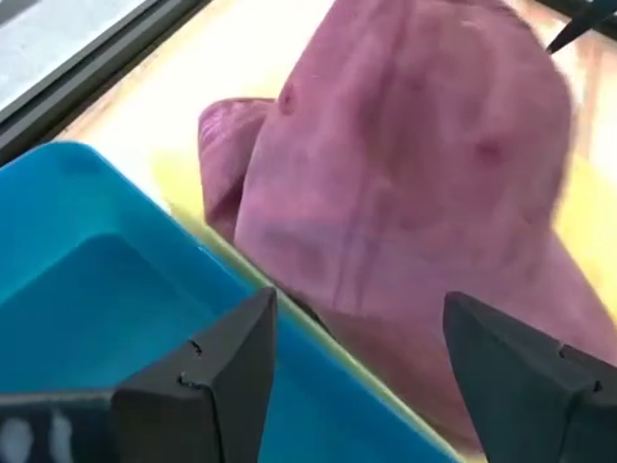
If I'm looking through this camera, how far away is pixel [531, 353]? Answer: 6.9 cm
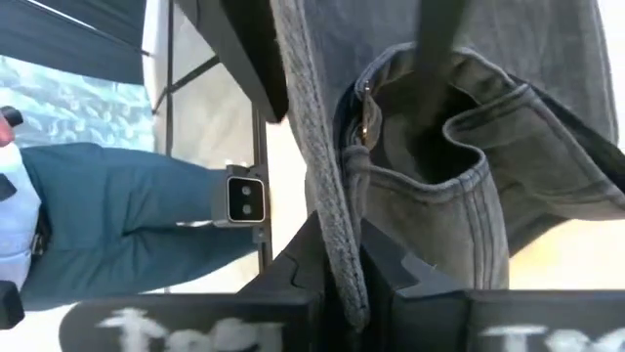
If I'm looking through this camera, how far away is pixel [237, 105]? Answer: 175.1 cm
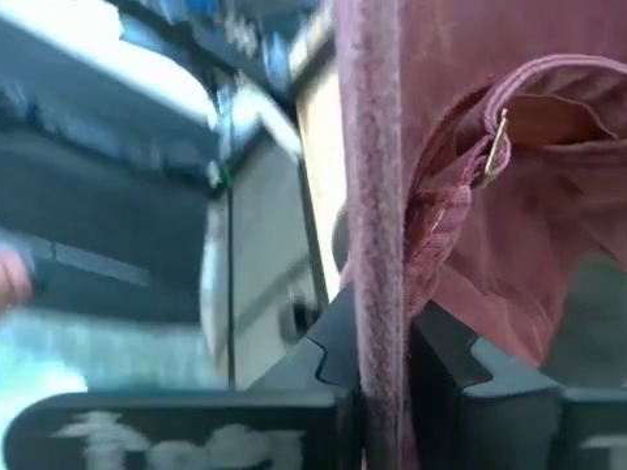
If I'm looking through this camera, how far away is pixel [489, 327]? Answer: 15.6 cm
